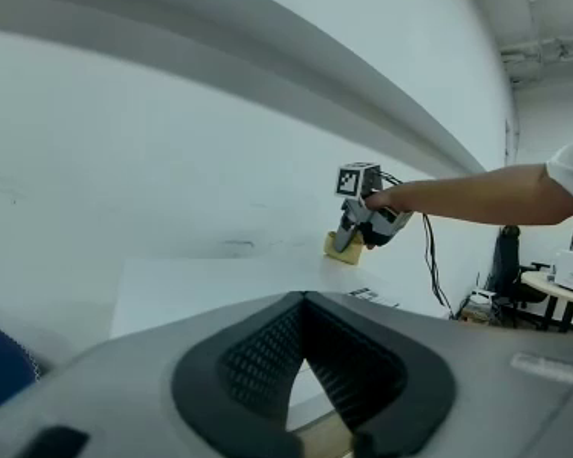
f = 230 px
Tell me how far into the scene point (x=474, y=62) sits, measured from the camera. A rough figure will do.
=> About 91 cm.
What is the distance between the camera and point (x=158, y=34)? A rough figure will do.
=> The depth is 34 cm.
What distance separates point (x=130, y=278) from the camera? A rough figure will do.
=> 29 cm, roughly.
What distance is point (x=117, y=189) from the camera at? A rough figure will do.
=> 40 cm from the camera.
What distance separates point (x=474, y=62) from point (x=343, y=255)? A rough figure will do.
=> Looks like 148 cm.
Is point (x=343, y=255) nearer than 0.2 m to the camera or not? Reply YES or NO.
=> NO
